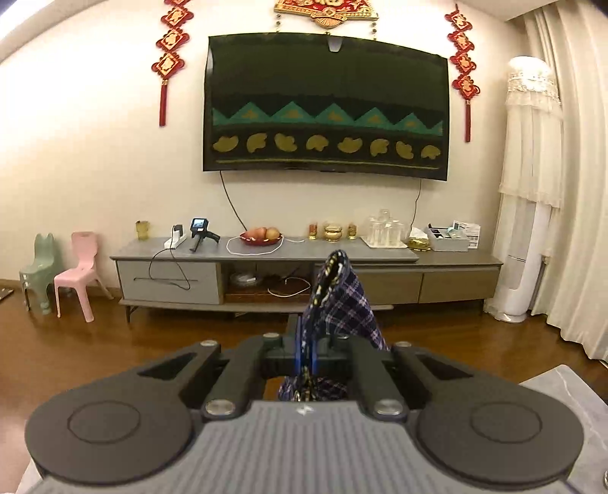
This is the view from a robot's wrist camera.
Find the distance between the surface at 118,224 and the surface at 259,174.
(A) 1.7 feet (B) 3.1 feet (C) 1.0 feet

(B)

which is nearer, the surface at 238,303 or the surface at 471,306
(A) the surface at 471,306 (B) the surface at 238,303

(B)

depth of the surface at 388,218
(A) 42.8 feet (B) 5.3 feet (C) 10.6 feet (D) 21.3 feet

(B)

How far do you reckon the surface at 388,218 is from the surface at 471,306?
(A) 2.9 feet (B) 5.5 feet

(A)

From this vantage point, how far off is the surface at 259,174?
(A) 1.0 feet (B) 2.3 feet (C) 4.9 feet (D) 0.5 feet

(C)

